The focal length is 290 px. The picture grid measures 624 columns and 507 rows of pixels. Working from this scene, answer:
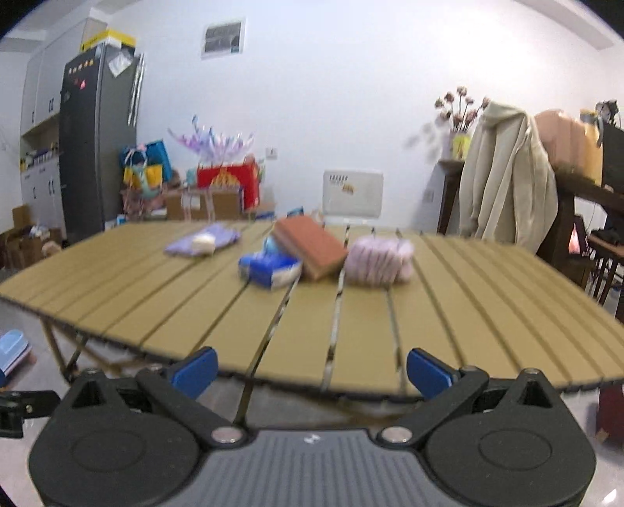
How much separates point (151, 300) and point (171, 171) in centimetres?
216.6

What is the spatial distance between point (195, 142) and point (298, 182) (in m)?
0.834

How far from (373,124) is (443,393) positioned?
2.197m

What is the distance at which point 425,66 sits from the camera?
161.7 cm

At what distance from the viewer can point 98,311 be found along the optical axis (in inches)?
11.66

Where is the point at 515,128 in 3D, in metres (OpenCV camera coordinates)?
(0.694, -0.527, 0.712)

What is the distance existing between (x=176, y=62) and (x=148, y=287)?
8.250 feet

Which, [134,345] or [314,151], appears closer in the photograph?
[134,345]

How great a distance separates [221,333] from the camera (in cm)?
27.4

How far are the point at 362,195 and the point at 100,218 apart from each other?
204.6 centimetres

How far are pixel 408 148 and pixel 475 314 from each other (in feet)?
6.489

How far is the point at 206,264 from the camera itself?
45.3 cm

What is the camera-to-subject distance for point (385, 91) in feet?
5.774

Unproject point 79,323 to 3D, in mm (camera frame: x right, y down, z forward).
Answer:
(-285, 50, 266)

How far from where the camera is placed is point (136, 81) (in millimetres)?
1734

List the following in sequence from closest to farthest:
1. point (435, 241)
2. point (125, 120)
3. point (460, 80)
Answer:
point (435, 241) → point (460, 80) → point (125, 120)

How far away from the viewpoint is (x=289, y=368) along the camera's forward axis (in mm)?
231

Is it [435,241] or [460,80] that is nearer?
[435,241]

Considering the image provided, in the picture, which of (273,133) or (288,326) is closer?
(288,326)

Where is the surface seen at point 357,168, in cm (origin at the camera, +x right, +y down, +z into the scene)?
(32.5, -84.3, 202.9)

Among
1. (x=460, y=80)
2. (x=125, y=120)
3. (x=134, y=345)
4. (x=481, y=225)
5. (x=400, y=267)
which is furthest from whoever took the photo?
(x=125, y=120)

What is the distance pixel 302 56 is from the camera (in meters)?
1.702

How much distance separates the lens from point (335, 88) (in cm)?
179.3
